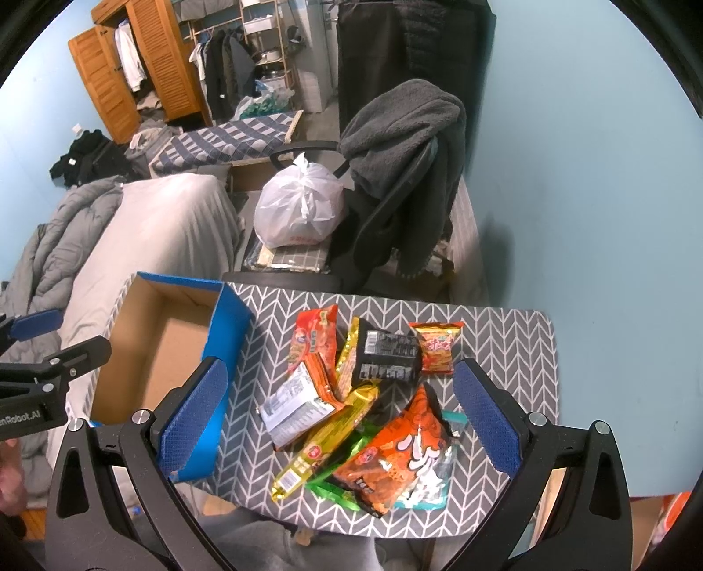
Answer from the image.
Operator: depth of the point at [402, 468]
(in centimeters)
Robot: 23.2 cm.
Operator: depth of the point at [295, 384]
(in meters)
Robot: 0.307 m.
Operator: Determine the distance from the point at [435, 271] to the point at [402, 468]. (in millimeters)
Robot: 931 mm.
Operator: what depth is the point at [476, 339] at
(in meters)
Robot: 0.407 m.
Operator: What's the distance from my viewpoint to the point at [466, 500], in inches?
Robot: 11.0 in.
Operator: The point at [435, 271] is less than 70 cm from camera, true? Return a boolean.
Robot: False
